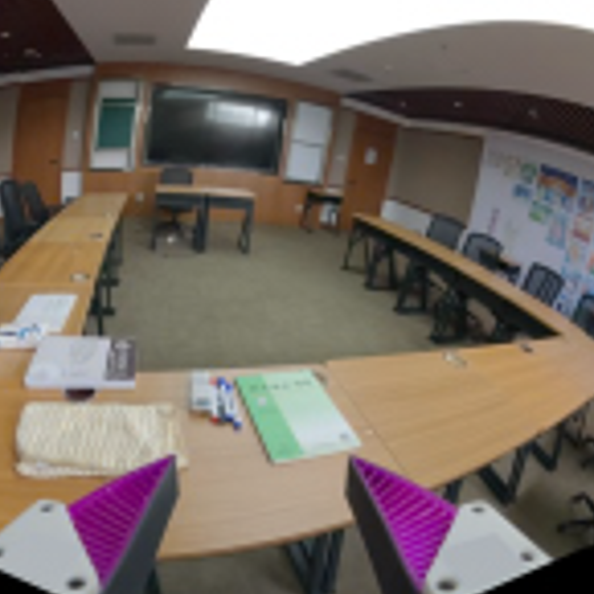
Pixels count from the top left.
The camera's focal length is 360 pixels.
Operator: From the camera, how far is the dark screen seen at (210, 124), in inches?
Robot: 208.6 inches, roughly.
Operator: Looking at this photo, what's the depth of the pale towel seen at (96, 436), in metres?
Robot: Roughly 0.564 metres from the viewpoint.
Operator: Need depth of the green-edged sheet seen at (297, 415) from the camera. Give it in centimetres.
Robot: It's 78.6 centimetres away.
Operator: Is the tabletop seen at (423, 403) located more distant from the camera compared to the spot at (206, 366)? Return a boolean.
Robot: False
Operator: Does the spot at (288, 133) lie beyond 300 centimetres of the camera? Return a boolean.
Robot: True
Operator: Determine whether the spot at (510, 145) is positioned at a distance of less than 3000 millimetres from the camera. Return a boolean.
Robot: False
